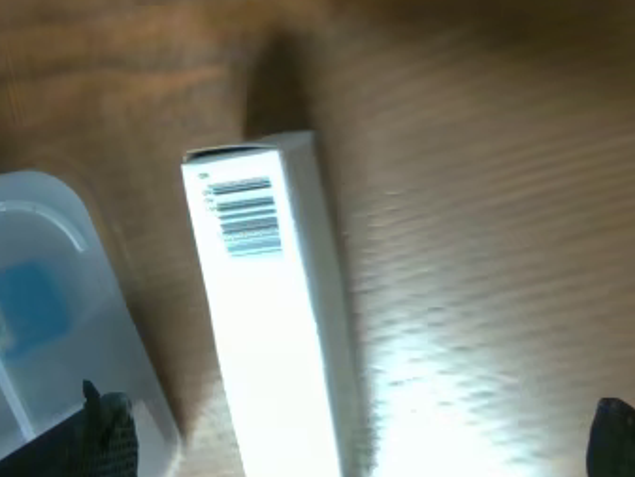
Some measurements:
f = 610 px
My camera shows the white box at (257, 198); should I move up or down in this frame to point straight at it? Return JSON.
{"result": "up"}
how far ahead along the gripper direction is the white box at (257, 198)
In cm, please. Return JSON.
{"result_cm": 5.4}
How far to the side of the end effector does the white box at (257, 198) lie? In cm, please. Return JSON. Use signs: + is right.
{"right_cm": -2.3}
